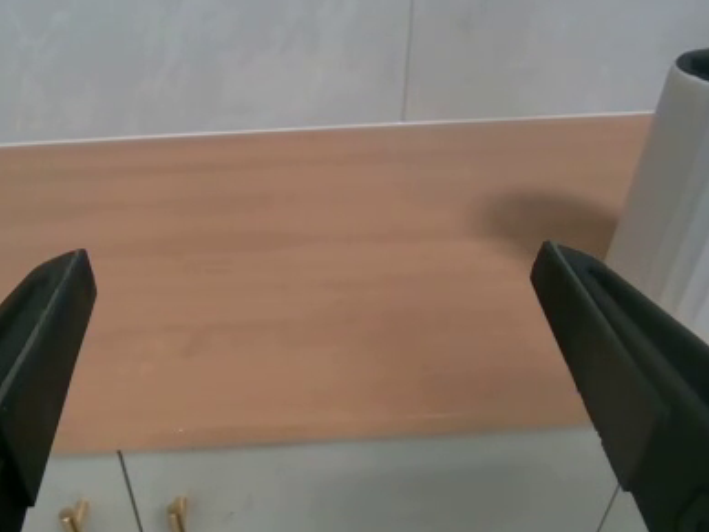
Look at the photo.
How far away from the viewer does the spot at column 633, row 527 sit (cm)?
53.6

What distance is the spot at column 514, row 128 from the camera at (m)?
0.926

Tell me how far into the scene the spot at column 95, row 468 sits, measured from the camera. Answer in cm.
37.3

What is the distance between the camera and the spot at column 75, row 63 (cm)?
78.4

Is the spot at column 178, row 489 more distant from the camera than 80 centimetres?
no

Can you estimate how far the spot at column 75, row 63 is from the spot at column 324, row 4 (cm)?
35.0

